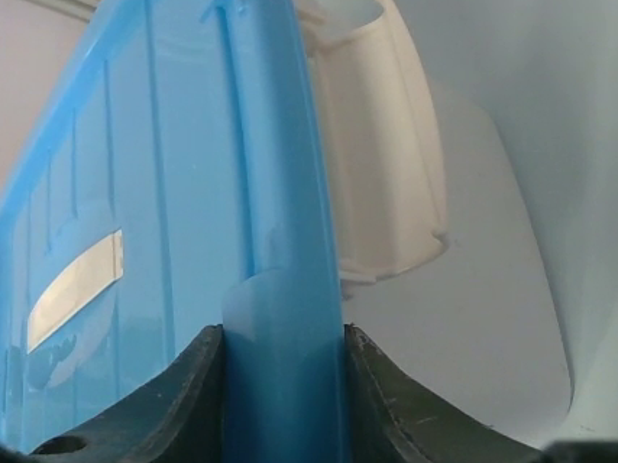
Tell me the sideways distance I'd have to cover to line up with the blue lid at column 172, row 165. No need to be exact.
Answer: 4 cm left
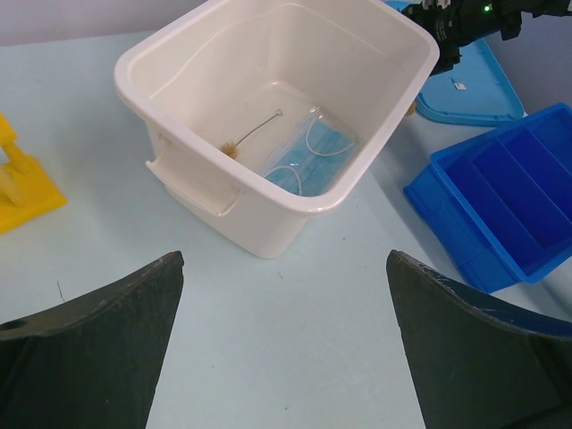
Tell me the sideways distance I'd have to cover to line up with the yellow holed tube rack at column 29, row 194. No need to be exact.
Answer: 29 cm left
